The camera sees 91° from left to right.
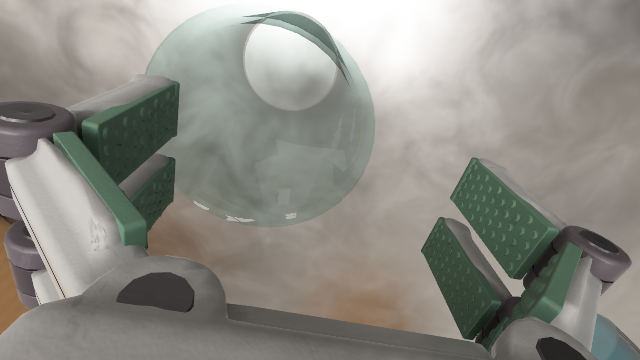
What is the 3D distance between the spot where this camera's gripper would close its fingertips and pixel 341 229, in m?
0.228

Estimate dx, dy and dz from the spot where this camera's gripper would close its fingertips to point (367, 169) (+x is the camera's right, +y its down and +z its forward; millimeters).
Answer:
(48, -10, 184)

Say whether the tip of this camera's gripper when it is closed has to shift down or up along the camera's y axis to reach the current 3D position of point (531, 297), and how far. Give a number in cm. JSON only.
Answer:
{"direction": "down", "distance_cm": 2.4}

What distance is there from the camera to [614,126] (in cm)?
29.4

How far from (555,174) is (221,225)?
0.350 meters

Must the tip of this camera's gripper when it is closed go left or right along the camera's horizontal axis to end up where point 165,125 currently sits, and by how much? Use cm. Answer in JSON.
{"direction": "left", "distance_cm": 5.1}

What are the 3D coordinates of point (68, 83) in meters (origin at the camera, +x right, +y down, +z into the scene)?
(-0.216, -0.083, 0.271)

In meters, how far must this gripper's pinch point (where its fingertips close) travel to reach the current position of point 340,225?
0.224

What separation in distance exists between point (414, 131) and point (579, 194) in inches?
7.70

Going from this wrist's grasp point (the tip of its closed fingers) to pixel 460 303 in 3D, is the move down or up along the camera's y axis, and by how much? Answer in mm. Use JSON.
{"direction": "down", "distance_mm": 45}

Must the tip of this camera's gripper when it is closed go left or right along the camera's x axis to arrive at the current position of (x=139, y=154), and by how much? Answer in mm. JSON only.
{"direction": "left", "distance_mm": 52}

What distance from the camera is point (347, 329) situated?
1.75 inches

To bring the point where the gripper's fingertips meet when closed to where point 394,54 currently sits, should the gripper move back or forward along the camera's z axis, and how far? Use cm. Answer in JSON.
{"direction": "forward", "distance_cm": 13.3}

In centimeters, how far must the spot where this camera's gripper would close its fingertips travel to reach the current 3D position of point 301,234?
23.2

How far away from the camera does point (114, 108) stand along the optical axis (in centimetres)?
7.9

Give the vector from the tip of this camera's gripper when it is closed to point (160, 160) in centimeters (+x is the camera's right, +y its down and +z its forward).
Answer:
(-5.8, -0.7, -1.3)

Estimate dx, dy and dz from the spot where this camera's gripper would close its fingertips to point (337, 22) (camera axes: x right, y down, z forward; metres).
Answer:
(0.014, -0.124, 0.121)

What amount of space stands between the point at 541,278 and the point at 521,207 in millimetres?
25

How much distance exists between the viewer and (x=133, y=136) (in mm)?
86

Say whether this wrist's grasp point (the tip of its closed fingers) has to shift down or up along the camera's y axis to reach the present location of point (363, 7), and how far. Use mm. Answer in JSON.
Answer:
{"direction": "up", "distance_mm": 133}
